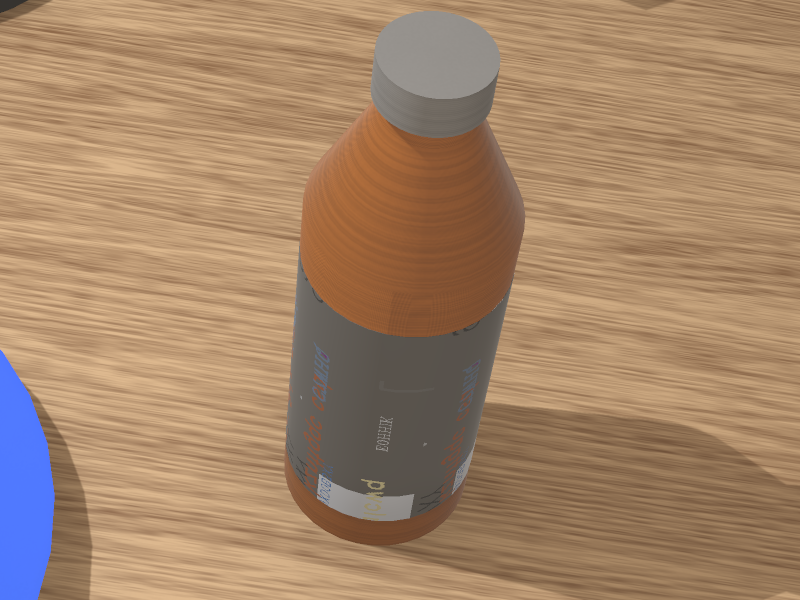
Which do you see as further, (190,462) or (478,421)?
(190,462)

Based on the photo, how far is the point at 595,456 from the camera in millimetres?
553

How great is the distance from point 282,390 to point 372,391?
0.334 feet

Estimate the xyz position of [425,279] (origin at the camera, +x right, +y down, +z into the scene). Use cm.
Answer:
(0.6, -0.5, 42.5)

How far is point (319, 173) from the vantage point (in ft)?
1.437

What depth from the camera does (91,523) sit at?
521 mm

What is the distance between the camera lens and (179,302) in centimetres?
57.6

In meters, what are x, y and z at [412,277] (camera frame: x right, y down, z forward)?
(0.003, -0.006, 0.424)

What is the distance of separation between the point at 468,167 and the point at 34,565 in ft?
0.582

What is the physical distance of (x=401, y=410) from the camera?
467 millimetres

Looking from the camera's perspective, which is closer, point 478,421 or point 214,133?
point 478,421

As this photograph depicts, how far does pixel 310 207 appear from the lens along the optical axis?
1.433ft

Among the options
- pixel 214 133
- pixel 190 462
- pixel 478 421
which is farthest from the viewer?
pixel 214 133

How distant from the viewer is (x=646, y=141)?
645mm

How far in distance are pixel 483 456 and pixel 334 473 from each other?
0.068 meters

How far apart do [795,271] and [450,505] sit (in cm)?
16.9

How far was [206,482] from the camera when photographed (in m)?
0.533

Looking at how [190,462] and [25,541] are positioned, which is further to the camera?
[190,462]

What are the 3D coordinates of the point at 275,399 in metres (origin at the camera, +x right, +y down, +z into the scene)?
(-0.041, 0.033, 0.555)

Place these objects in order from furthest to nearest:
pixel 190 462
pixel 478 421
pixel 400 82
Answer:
pixel 190 462 → pixel 478 421 → pixel 400 82

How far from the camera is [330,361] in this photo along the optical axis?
0.461 meters

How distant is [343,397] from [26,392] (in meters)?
0.112
